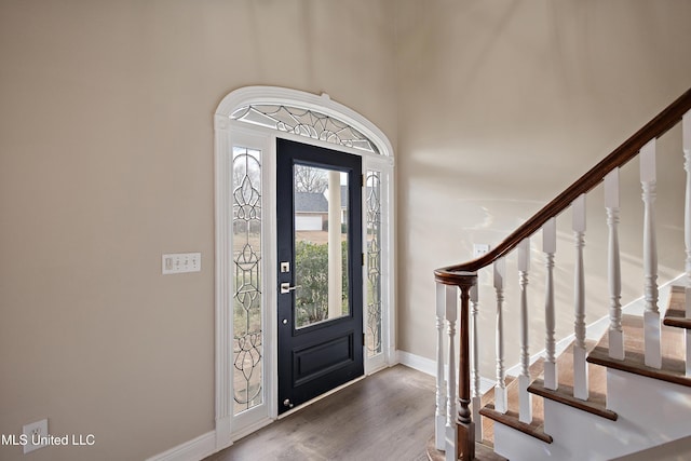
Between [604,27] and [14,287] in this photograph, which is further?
[604,27]

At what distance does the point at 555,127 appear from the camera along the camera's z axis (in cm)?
260

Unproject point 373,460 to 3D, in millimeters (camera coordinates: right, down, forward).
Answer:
(170, 1417, 2148)

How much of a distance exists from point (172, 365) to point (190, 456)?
58 centimetres

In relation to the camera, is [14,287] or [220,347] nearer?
[14,287]

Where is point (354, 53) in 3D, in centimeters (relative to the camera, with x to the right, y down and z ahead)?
(8, -163, 321)

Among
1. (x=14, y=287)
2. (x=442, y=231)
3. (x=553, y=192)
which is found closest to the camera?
(x=14, y=287)

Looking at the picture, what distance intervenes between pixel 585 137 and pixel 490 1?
1.44 meters

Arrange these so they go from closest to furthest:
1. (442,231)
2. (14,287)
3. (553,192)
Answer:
(14,287) < (553,192) < (442,231)

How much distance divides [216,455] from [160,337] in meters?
0.86

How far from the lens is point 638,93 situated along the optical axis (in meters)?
2.27

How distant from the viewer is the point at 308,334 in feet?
9.29

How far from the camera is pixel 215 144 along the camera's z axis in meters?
2.24

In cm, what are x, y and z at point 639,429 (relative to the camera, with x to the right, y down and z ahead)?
(121, 81, 143)

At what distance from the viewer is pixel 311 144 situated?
2.84 m

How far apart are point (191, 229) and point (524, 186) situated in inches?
96.9

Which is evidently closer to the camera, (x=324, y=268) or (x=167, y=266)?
(x=167, y=266)

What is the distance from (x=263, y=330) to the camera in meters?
2.55

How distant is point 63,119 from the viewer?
171 centimetres

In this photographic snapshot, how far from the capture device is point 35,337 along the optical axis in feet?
5.37

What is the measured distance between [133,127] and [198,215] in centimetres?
59

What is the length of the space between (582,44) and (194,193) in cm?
286

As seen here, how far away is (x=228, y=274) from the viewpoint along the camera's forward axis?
231 cm
